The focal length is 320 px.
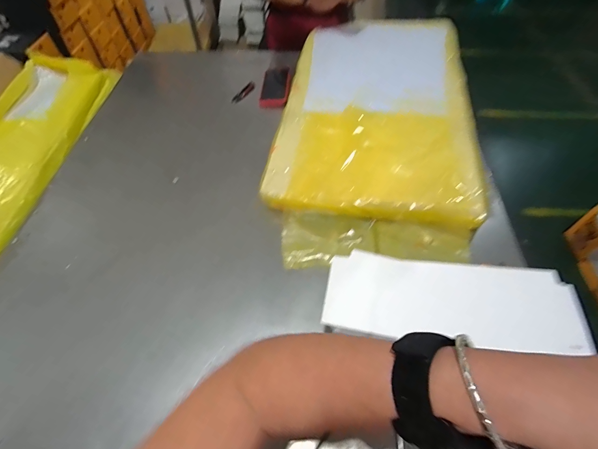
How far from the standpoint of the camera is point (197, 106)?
0.952 metres

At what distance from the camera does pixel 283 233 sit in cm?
64.7

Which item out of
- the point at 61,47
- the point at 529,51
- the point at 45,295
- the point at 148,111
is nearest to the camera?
the point at 45,295

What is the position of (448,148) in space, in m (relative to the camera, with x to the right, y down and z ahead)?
(0.324, -0.164, 0.686)

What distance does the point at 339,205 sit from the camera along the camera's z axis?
2.069 feet

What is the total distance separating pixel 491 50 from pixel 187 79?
1142 millimetres

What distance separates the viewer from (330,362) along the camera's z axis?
0.675 feet

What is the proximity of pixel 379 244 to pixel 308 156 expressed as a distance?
24.8cm

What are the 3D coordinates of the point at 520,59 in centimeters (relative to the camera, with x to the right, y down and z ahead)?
(83.3, -61.9, 119.0)

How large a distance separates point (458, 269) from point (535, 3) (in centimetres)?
181.2

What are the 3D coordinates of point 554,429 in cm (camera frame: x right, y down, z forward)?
(10.8, 8.6, 13.3)

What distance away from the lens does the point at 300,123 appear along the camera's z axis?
771 mm

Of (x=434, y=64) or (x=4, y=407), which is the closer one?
(x=4, y=407)

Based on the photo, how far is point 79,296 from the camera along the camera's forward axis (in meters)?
0.593

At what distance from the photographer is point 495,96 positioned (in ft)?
4.266

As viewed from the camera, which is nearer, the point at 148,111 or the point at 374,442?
the point at 374,442

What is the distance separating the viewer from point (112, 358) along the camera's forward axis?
53.8cm

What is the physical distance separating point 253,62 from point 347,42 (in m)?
0.313

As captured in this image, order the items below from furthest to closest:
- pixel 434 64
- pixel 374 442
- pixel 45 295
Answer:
1. pixel 434 64
2. pixel 45 295
3. pixel 374 442

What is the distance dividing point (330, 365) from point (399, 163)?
55.7 centimetres

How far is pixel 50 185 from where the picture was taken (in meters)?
0.763

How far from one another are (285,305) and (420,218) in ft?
1.018
